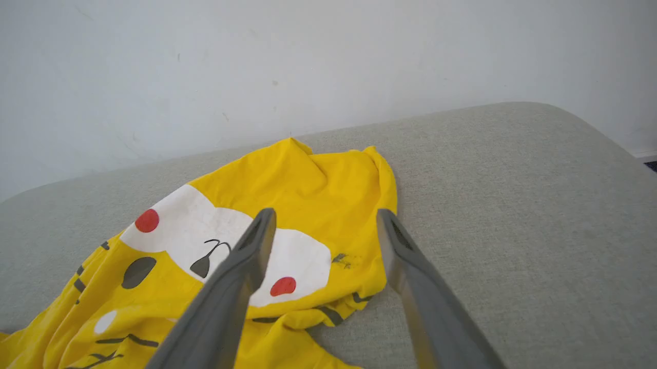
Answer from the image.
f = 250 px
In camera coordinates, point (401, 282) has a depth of 8.3cm.
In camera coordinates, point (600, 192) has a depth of 22.6cm.
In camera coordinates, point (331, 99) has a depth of 50.2cm.
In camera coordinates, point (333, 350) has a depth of 17.1cm.
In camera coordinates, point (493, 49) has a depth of 43.3cm.
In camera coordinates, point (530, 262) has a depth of 18.9cm.
